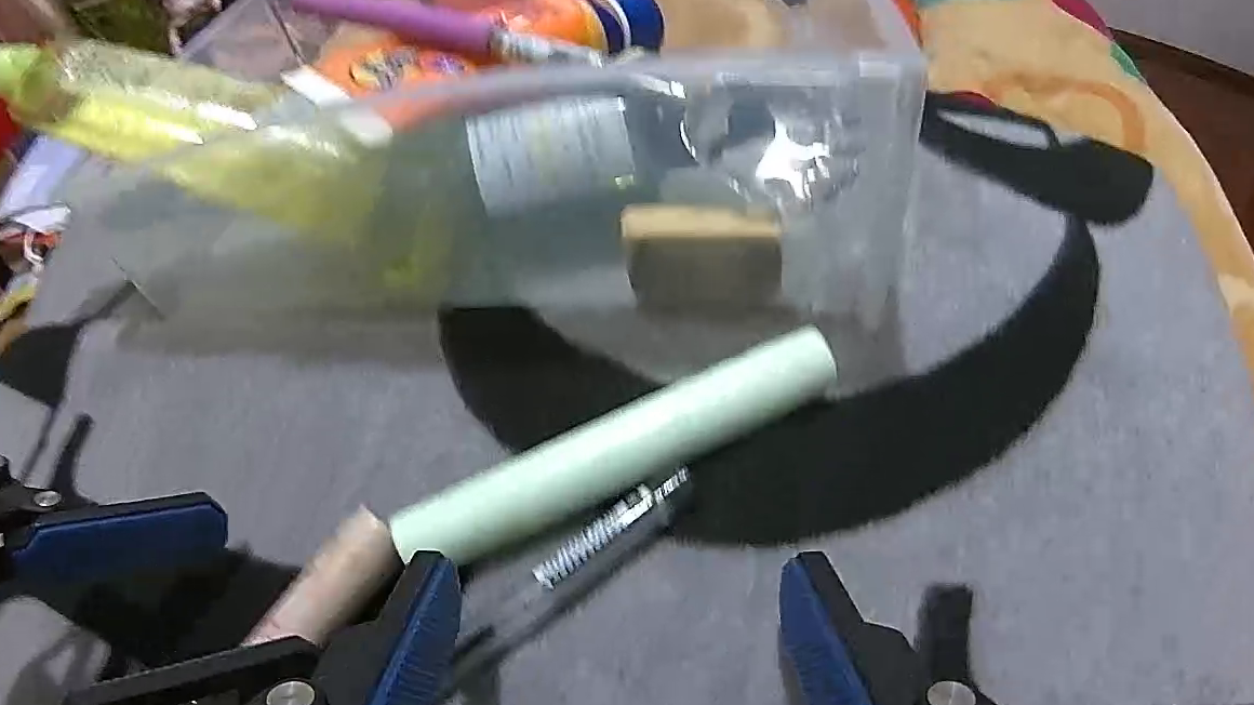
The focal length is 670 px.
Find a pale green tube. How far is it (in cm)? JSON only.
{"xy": [743, 393], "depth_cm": 14.5}
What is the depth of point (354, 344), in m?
0.188
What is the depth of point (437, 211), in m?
0.155
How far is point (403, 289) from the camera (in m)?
0.183
